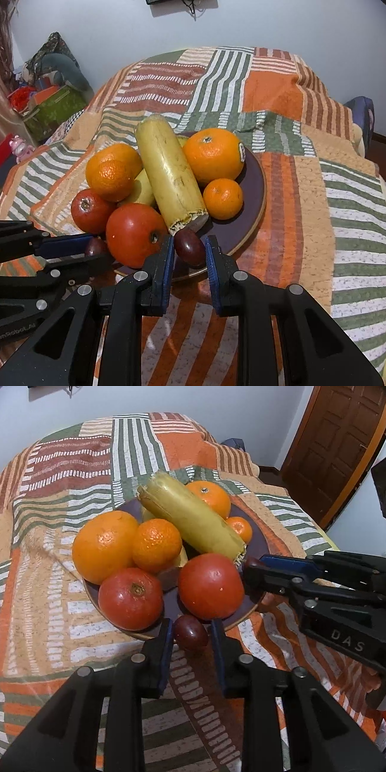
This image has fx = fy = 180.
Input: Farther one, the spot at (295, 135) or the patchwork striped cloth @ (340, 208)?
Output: The spot at (295, 135).
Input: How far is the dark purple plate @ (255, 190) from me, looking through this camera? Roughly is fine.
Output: 6 inches.
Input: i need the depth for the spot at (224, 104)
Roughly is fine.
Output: 12 inches.
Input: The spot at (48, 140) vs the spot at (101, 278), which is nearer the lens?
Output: The spot at (101, 278).
